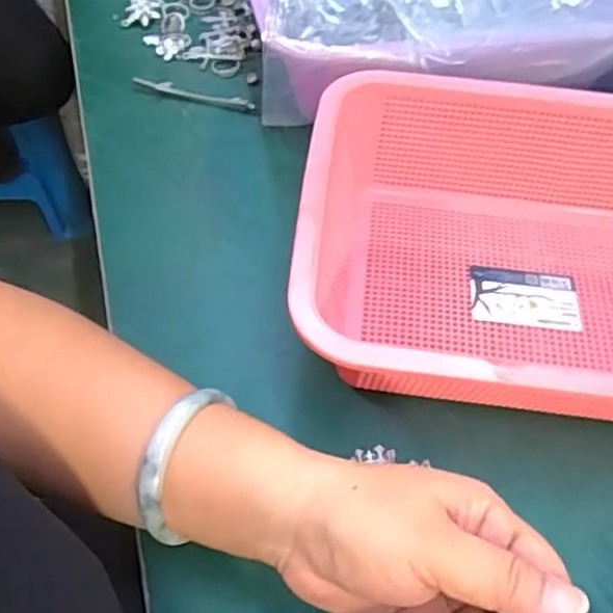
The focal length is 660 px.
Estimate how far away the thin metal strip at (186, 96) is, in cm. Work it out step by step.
Edges: (132, 81), (256, 108)
Physical span ≈ 10.2 cm
Span in the image = √((256 - 132)² + (108 - 81)²) = 127 px
Distance = focal length · physical span / span in the image = 660 · 10.2 / 127 = 53.0 cm
